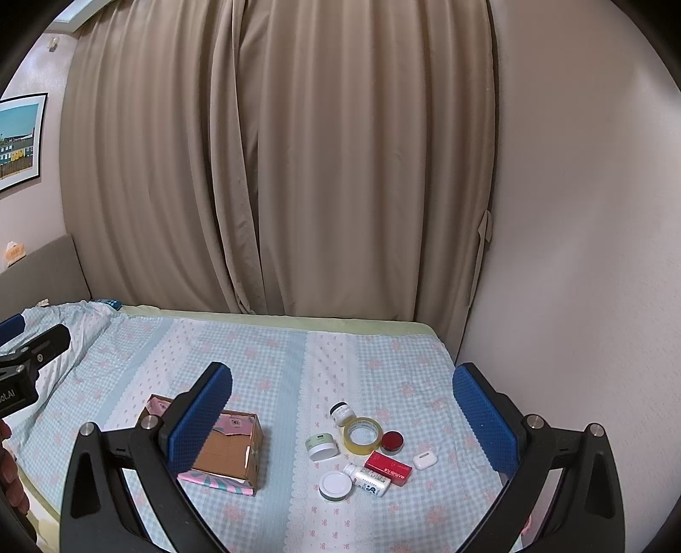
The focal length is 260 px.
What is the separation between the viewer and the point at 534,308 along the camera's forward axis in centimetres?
61.6

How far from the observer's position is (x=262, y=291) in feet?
3.561

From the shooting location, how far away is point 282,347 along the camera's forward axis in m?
0.851

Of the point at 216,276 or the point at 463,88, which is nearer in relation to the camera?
the point at 463,88

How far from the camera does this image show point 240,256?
978 mm

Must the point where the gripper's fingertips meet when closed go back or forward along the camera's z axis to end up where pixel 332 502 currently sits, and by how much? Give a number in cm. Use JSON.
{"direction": "forward", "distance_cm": 28.9}

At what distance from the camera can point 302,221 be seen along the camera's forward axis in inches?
34.95

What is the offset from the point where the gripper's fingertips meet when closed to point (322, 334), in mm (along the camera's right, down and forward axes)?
(-69, 121, 791)

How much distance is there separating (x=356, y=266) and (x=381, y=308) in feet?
0.694

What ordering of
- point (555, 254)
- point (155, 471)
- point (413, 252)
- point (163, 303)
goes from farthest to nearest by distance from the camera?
point (163, 303) → point (413, 252) → point (555, 254) → point (155, 471)

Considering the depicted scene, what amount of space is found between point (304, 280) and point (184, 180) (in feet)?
2.027

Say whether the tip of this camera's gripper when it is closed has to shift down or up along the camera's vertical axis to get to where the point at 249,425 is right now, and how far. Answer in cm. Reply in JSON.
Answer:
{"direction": "down", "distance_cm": 27.9}

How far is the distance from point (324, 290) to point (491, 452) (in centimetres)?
94.4

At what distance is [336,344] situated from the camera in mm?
880

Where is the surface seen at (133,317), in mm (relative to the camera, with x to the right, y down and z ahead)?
(-945, 125, 911)

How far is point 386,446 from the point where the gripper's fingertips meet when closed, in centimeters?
51.3

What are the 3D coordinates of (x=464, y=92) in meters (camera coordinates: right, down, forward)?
(0.445, -0.713, 0.666)

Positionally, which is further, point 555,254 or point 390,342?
point 390,342

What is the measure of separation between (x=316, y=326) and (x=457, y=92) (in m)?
1.016

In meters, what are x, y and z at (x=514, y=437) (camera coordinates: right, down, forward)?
(0.056, 0.048, 0.061)

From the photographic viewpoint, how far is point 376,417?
62.7cm

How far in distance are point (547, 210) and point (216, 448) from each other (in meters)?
1.082

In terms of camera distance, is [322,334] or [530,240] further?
[322,334]

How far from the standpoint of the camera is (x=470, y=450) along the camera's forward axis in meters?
0.511

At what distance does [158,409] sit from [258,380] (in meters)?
0.317

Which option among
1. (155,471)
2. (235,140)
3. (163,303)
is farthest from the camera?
(163,303)

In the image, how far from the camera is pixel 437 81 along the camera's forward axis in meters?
0.657
